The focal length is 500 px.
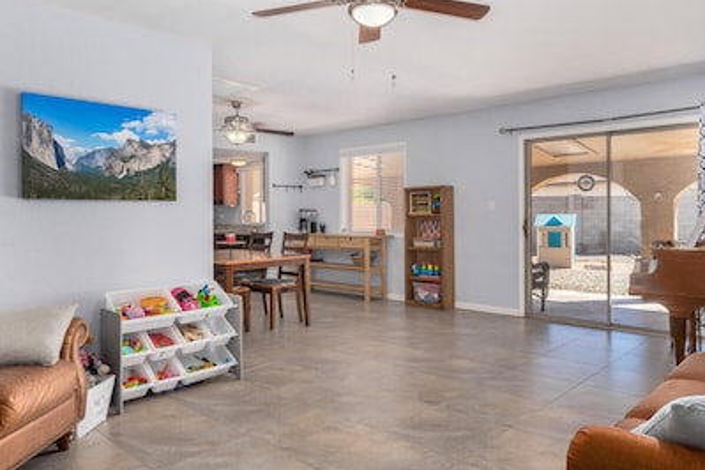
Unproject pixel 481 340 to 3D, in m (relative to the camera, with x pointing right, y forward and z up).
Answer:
(1.22, 4.74, -0.98)

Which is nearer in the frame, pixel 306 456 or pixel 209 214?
pixel 306 456

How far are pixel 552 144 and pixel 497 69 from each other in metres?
1.55

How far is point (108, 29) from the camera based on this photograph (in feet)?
11.1

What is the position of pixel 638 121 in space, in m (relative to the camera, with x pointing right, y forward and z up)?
(2.84, 4.85, 1.13)

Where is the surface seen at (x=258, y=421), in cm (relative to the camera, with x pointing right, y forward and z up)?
(-52, 290, -105)

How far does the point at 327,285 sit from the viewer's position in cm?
767

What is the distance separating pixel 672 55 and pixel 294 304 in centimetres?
501

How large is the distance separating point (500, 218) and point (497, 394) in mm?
3091

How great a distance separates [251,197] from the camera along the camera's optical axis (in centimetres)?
838

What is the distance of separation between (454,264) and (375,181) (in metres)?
1.87

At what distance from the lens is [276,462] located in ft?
7.93

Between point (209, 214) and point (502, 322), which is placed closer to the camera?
point (209, 214)

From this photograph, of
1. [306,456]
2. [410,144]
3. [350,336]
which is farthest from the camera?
[410,144]

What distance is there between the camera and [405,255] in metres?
6.73

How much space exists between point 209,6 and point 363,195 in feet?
15.5

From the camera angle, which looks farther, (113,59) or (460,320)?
(460,320)

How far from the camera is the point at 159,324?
130 inches

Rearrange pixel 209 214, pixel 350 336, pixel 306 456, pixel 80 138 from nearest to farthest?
pixel 306 456 < pixel 80 138 < pixel 209 214 < pixel 350 336

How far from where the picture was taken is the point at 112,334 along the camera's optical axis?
124 inches

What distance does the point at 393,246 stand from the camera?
281 inches

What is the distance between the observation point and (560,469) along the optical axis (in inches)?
89.9

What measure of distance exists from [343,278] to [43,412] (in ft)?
18.2
